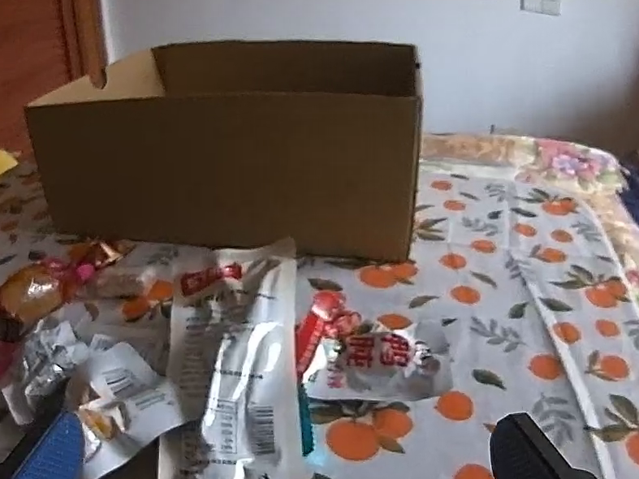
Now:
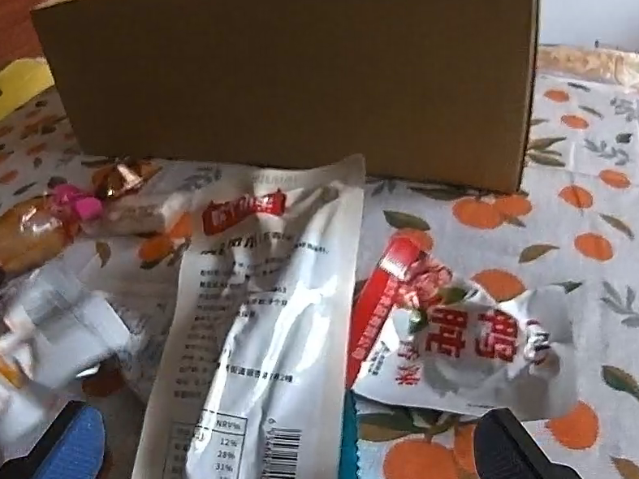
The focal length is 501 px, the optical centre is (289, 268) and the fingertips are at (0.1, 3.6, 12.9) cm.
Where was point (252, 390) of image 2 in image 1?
[238, 385]
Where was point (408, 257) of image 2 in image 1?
[329, 305]
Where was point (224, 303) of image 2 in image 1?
[207, 336]
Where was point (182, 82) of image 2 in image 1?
[150, 179]
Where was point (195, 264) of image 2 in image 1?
[180, 313]
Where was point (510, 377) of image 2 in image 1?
[406, 377]
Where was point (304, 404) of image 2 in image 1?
[273, 392]
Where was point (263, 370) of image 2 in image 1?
[243, 372]
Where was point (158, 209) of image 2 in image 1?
[138, 277]
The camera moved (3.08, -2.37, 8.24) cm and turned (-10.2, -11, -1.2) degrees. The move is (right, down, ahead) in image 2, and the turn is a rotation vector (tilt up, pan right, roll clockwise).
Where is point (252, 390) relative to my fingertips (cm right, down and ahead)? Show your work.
In image 1: (238, 385)
Lens distortion: small
Corrected for the turn = (238, 385) rotated by (10.2, 11, 1.2) degrees = (333, 293)
Shift in y = 293 − 390 = -97 px
Pixels from centre = 293 − 268 = 25 px
Depth = (focal length × move down − pixels from centre × move ahead) / shift = (501 × (-2.37) − 25 × 8.24) / (-97) = (-1187.37 − 206) / (-97) = -1393.37 / (-97) = 14.4 cm
Right of the camera = (x − centre x) × depth / focal length = (252 − 289) × 14.4 / 501 = -1.1 cm
Down from the camera = (y − centre y) × depth / focal length = (390 − 268) × 14.4 / 501 = 3.5 cm
From the fingertips = (right, down, depth) − fingertips = (-1.1, 3.5, 14.4) − (0.1, 3.6, 12.9) = (-1.2, -0.1, 1.5) cm
If I closed now, would that point be between the fingertips? maybe
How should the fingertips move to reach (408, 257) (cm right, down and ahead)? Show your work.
In image 1: (329, 305)
Lens distortion: small
Corrected for the turn = (329, 305) rotated by (10.2, 11, 1.2) degrees = (429, 217)
Shift in y = 217 − 257 = -40 px
Pixels from centre = 217 − 268 = -51 px
Depth = (focal length × move down − pixels from centre × move ahead) / shift = (501 × (-2.37) − (-51) × 8.24) / (-40) = (-1187.37 − (-420.24)) / (-40) = -767.13 / (-40) = 19.2 cm
Right of the camera = (x − centre x) × depth / focal length = (408 − 289) × 19.2 / 501 = 4.6 cm
Down from the camera = (y − centre y) × depth / focal length = (257 − 268) × 19.2 / 501 = -0.4 cm
From the fingertips = (right, down, depth) − fingertips = (4.6, -0.4, 19.2) − (0.1, 3.6, 12.9) = (4.5, -4.0, 6.3) cm
If I closed now, would that point be between the fingertips? no
